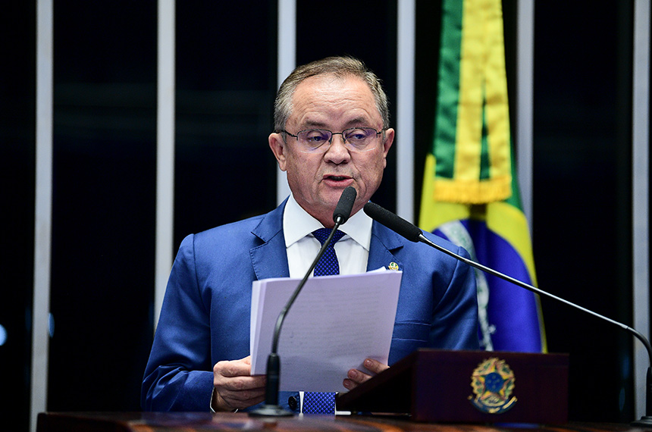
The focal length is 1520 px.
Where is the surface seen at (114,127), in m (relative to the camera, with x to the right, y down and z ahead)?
(-0.81, -0.34, 5.86)

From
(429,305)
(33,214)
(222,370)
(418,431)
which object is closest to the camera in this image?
(418,431)

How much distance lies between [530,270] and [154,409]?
234 centimetres

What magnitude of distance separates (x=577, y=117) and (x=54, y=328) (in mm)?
2274

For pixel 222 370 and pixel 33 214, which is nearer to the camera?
pixel 222 370

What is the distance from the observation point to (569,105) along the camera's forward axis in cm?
623

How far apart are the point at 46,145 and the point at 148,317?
0.76 m

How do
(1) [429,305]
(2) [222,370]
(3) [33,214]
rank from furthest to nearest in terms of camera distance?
(3) [33,214] > (1) [429,305] > (2) [222,370]

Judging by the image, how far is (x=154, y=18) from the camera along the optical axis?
6008mm

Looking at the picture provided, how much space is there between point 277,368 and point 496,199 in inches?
125

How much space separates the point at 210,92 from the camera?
19.7ft

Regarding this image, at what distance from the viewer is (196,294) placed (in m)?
4.20

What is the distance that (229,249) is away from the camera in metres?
4.34

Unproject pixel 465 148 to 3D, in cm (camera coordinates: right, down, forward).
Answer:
(53, -26, 582)

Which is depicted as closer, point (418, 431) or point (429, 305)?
point (418, 431)

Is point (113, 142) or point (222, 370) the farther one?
point (113, 142)

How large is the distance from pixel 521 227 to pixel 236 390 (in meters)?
2.80

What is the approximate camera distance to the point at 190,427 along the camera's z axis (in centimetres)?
219

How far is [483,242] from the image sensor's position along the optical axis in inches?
231

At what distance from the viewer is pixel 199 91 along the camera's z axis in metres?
6.00

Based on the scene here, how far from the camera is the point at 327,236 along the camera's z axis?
424cm

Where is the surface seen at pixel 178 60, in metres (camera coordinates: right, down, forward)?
(-0.58, -0.62, 6.00)

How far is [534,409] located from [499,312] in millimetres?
3182
